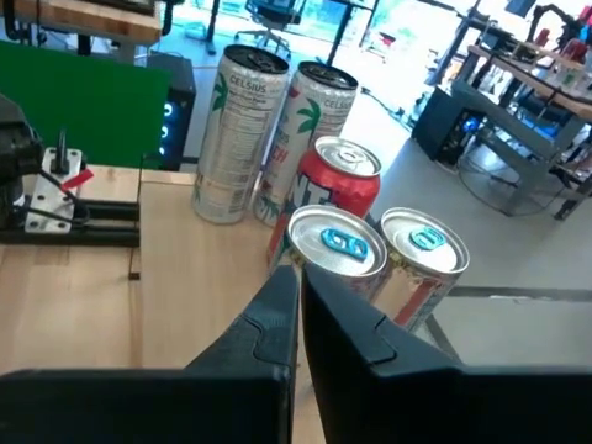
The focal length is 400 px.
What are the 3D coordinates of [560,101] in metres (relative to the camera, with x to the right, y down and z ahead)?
(1.691, -0.772, 2.658)

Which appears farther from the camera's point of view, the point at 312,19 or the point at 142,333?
the point at 312,19

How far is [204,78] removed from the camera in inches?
121.80

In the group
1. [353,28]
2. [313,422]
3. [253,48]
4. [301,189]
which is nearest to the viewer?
[313,422]

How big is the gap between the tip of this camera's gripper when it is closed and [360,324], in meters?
0.04

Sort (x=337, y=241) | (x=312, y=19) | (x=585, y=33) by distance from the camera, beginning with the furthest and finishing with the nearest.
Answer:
(x=312, y=19) > (x=585, y=33) > (x=337, y=241)

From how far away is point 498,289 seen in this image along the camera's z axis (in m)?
2.24

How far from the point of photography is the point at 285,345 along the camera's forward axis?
0.07m

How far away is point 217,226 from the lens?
1.267ft

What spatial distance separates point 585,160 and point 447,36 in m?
1.77

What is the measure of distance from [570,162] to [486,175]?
2.067ft

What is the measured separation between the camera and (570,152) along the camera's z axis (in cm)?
326.6

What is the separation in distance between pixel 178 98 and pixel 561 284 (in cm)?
240.9

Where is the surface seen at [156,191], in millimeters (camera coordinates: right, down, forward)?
(-142, -31, 398)

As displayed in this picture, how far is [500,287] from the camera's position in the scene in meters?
2.25

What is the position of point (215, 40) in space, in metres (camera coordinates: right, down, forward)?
(-0.803, -1.804, 3.911)

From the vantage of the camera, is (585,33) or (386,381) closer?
(386,381)

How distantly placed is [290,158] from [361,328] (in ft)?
0.98

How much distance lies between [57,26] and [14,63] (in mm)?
173

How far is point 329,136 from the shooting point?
0.35 meters

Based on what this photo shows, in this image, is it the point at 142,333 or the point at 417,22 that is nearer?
the point at 142,333

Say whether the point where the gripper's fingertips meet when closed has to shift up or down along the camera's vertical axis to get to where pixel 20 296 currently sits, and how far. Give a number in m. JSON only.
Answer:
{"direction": "down", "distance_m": 0.064}

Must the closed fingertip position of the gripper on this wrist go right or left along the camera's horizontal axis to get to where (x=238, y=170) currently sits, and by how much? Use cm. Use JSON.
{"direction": "left", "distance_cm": 5.4}

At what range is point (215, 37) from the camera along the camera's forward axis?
3.94 m

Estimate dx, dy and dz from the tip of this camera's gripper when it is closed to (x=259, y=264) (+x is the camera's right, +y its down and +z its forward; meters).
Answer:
(-0.037, 0.021, 0.253)

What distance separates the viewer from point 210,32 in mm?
3765

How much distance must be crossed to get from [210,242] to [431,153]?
3.31 metres
